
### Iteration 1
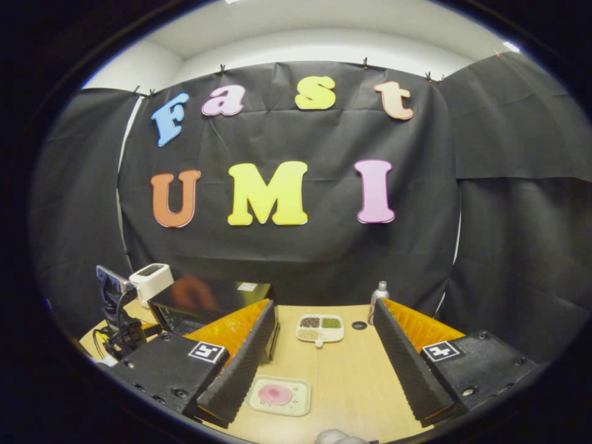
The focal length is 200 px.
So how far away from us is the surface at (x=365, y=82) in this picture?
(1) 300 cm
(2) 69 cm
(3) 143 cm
(2) 69 cm

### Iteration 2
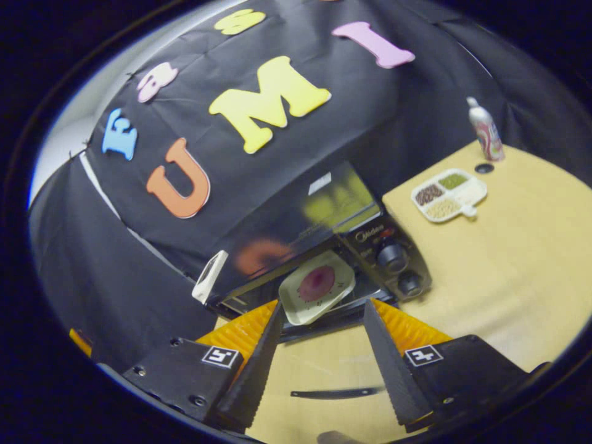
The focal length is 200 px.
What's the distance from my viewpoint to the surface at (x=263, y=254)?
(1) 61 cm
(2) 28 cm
(2) 28 cm
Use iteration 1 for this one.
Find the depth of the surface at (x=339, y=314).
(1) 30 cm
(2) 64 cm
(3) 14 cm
(2) 64 cm

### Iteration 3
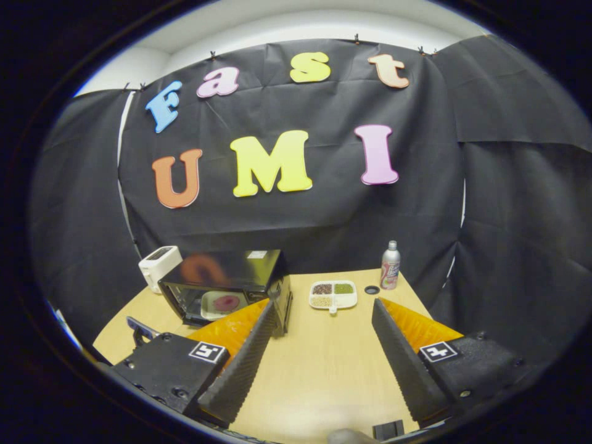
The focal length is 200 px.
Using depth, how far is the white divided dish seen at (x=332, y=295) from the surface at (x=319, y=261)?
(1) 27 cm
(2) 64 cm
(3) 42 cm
(1) 27 cm
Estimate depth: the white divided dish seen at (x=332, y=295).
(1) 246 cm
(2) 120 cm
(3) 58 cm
(3) 58 cm
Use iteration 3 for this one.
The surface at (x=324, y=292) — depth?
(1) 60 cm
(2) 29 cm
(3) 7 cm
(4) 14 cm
(1) 60 cm
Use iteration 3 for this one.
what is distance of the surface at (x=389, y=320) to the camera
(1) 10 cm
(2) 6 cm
(1) 10 cm
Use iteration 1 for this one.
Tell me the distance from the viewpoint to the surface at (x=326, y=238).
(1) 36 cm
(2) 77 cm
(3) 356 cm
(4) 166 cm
(2) 77 cm
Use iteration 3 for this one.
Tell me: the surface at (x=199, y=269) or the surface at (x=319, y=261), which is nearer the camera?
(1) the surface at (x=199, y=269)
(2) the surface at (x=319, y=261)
(1) the surface at (x=199, y=269)
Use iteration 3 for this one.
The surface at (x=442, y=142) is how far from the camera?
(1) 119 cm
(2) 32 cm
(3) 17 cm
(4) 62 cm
(4) 62 cm
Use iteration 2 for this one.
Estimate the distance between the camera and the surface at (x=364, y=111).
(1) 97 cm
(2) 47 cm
(2) 47 cm
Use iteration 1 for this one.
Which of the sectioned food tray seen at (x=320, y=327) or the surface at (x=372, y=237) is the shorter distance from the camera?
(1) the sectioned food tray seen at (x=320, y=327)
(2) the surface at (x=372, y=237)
(1) the sectioned food tray seen at (x=320, y=327)
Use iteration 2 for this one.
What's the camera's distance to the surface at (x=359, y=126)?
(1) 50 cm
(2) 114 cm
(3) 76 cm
(1) 50 cm
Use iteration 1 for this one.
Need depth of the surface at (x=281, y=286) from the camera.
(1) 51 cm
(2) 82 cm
(2) 82 cm
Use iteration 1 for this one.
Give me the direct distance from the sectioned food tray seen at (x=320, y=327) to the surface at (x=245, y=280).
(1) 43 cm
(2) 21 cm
(1) 43 cm
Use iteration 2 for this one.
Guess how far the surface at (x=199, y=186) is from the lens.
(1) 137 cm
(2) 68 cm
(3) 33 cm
(2) 68 cm
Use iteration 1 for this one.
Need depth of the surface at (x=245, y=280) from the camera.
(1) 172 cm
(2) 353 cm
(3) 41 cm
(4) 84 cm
(4) 84 cm
